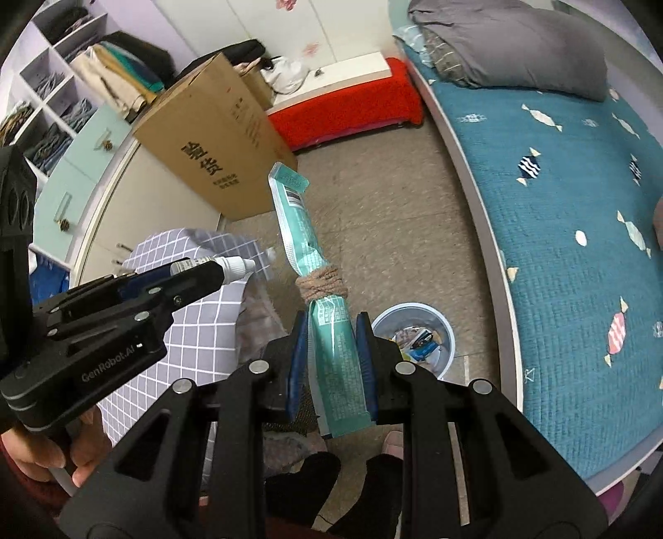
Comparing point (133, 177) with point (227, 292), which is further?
point (133, 177)

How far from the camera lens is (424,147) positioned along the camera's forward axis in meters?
1.199

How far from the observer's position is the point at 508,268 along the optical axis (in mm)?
462

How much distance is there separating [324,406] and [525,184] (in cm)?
69.5

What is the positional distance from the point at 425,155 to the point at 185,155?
1.162 metres

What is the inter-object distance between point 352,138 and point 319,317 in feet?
4.842

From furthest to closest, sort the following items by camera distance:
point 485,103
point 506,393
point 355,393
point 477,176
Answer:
point 485,103 > point 477,176 > point 506,393 > point 355,393

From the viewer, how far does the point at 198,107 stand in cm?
74.2

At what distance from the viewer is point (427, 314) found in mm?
672

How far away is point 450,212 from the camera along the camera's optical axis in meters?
1.006

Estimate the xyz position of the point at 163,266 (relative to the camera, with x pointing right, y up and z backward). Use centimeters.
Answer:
(-11.1, -0.7, -14.0)

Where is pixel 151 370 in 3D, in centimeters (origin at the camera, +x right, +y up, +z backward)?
(-31.8, -20.1, -32.8)

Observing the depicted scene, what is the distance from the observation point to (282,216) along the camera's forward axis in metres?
0.148

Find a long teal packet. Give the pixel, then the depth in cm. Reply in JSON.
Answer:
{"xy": [307, 249], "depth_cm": 13.7}

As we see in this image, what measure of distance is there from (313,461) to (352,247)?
2.828ft

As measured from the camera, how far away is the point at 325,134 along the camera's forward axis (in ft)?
4.287

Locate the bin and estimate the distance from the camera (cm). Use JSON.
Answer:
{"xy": [414, 344], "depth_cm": 76.5}

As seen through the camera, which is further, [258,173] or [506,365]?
[258,173]

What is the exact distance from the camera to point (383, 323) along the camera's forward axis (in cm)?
71.3
